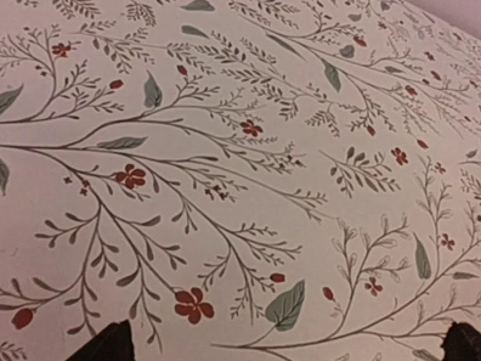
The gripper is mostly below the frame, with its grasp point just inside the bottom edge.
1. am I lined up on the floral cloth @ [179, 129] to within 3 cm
No.
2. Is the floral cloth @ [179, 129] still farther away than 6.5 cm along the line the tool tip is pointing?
Yes.
